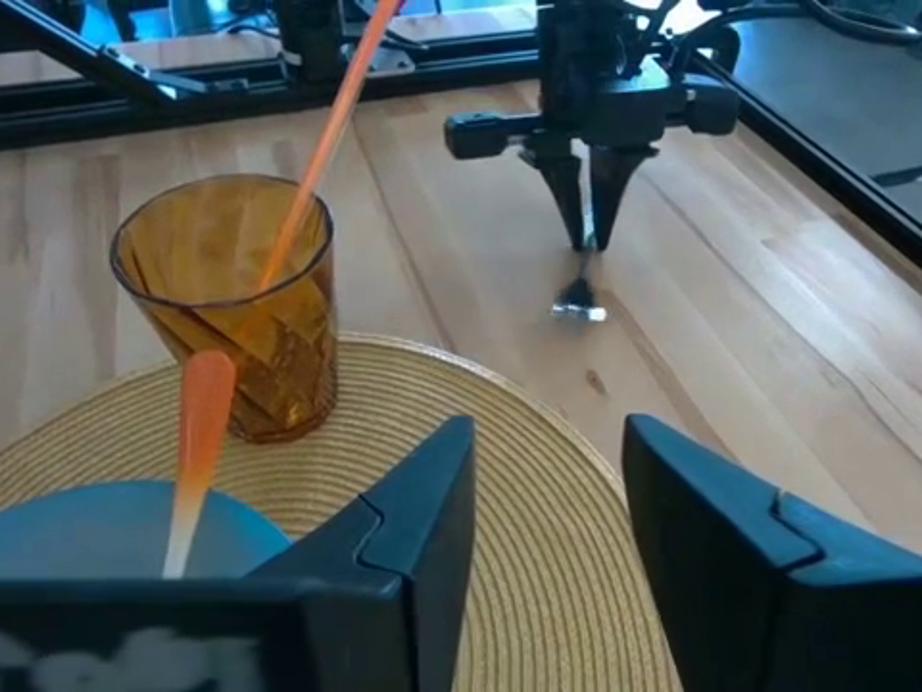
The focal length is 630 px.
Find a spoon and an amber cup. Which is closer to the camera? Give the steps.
Spoon: at (210, 371), depth ≈ 21.9 cm
Amber cup: at (193, 241), depth ≈ 28.7 cm
Depths: 21.9 < 28.7
Closer to the camera: spoon
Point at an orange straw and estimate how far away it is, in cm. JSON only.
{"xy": [356, 75], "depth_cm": 26.5}
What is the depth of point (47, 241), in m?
0.426
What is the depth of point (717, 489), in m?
0.078
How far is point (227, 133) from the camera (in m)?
0.528
